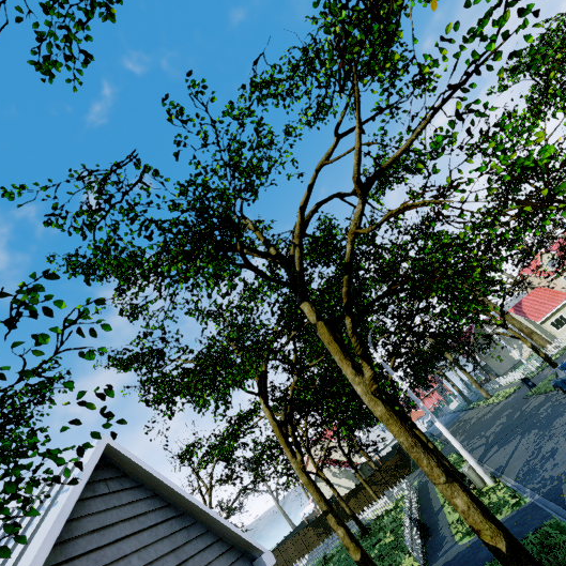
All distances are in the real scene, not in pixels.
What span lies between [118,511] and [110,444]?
111 cm

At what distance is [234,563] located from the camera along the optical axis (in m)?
6.71

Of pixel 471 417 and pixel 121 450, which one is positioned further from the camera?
pixel 471 417

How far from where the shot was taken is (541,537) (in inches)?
324

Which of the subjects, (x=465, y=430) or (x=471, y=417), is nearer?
(x=465, y=430)

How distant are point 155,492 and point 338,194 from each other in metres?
11.9

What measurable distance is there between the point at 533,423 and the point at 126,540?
71.2 ft

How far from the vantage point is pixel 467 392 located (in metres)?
79.2

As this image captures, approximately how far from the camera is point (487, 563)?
8.87 m

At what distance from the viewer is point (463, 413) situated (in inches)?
2058

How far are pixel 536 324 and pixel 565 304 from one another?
388 centimetres

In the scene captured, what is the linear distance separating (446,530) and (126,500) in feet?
43.3

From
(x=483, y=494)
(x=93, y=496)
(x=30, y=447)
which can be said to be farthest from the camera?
(x=483, y=494)

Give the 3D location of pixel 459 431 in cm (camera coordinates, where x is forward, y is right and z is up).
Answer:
(3712, 1937, -1647)

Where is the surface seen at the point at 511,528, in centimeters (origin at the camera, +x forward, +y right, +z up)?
(983, 676, -727)

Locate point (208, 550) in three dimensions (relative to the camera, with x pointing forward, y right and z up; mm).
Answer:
(6377, -1483, -5287)

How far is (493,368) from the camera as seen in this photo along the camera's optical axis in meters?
58.2

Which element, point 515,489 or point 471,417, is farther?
point 471,417

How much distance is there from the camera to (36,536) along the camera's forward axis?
418 cm

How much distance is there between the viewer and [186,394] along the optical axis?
42.9 feet

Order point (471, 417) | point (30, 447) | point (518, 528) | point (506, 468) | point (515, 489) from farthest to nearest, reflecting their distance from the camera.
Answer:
point (471, 417)
point (506, 468)
point (515, 489)
point (518, 528)
point (30, 447)

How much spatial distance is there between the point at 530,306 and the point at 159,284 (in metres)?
50.5

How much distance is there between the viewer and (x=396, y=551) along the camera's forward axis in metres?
14.4
